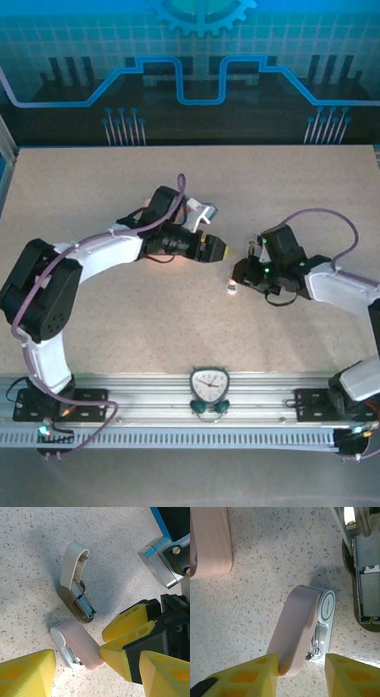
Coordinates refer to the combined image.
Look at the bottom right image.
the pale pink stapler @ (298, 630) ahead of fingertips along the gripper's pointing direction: 13 mm
